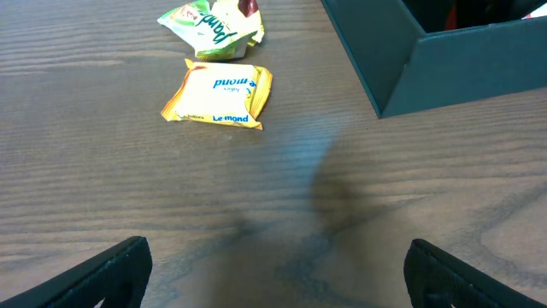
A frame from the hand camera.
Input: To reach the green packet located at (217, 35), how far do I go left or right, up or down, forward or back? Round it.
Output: Approximately 2 inches left, 2 inches up and 7 inches forward.
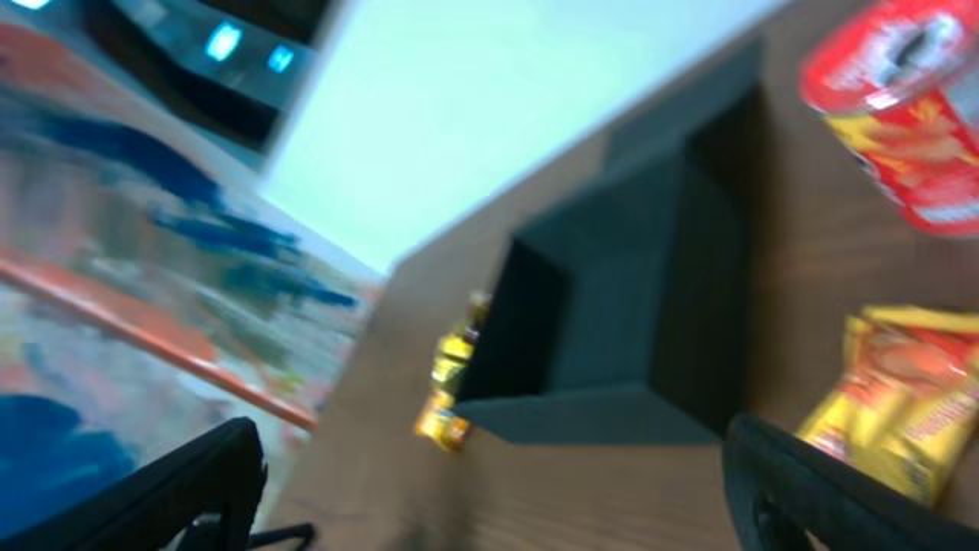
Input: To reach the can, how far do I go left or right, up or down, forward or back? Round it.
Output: Approximately 6 inches right, 2 inches up and 6 inches forward.
